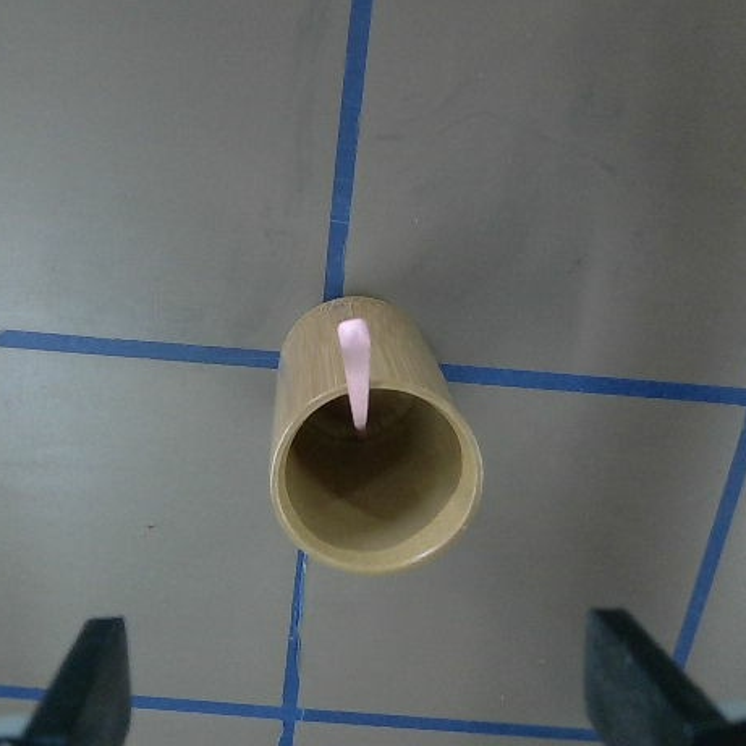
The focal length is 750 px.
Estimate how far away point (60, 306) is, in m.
0.396
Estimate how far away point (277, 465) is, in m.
0.283
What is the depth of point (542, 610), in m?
0.454
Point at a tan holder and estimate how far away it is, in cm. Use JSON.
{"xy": [369, 504], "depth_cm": 33.6}
